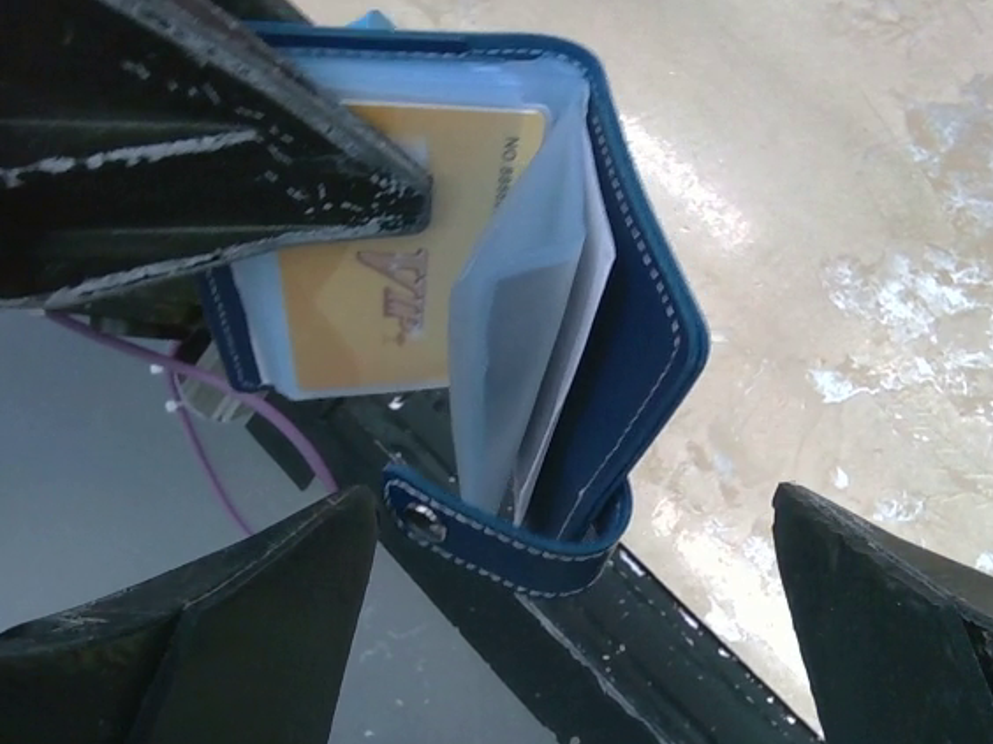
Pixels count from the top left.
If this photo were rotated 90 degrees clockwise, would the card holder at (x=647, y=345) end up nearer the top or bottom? Bottom
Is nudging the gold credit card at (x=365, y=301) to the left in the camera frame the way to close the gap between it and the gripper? No
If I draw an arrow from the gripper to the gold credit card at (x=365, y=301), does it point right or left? Left
